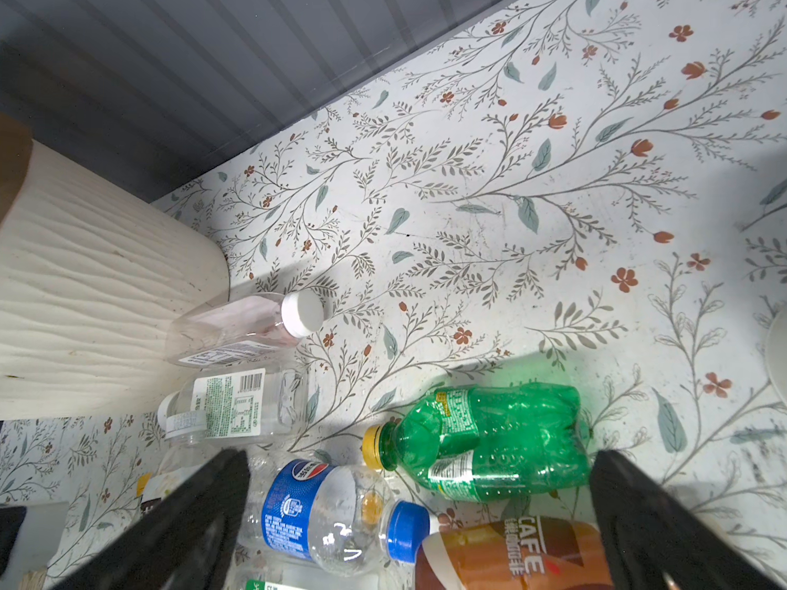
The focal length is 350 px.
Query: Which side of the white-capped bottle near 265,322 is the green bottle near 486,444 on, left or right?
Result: Right.
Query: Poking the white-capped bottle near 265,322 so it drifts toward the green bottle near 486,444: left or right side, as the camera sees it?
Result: Left.
